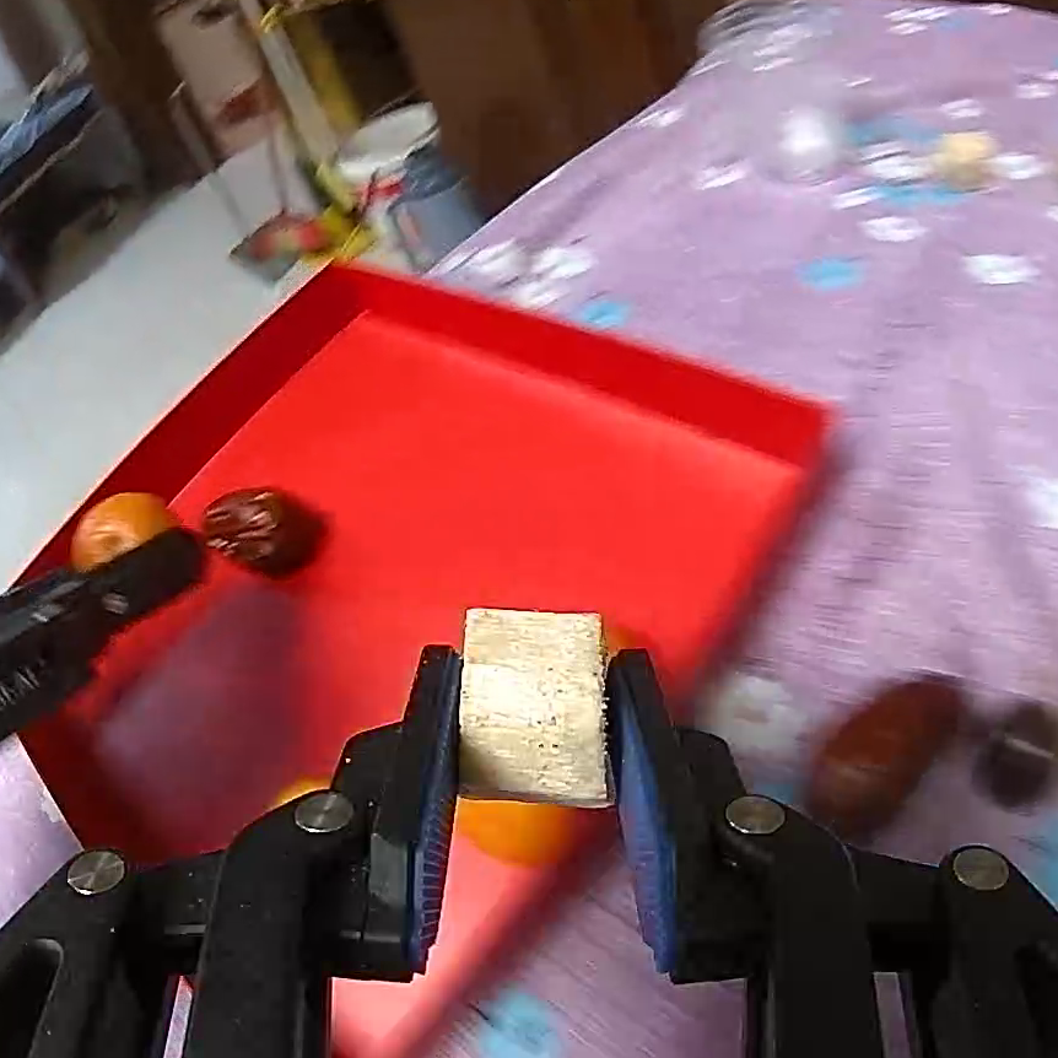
### Suppose a toss meant for the beige cut block at (535, 707) hit the date instead. Did it go wide to the right or left of the target, as seen by the camera?
1) right 2) left
2) left

### If you subtract the horizontal image position of the date from that of the beige cut block at (535, 707), measured from the left edge, is the result positive?
1) no 2) yes
2) yes

### If a sonar at the camera pinged, whose echo would come back last, the date or the beige cut block at (535, 707)?
1) the beige cut block 2) the date
2) the date

### If the camera moved only as far as the date is away, would it still fall short of the beige cut block at (535, 707)?
1) yes 2) no
2) no

